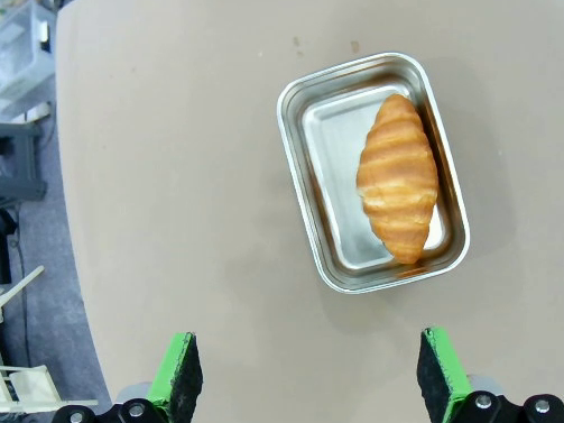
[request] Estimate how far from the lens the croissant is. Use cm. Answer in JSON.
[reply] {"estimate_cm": 32.2}
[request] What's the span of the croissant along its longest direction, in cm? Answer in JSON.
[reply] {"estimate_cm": 12.9}
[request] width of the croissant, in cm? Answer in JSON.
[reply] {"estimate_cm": 6.8}
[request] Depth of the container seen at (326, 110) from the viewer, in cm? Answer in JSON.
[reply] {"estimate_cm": 37.2}
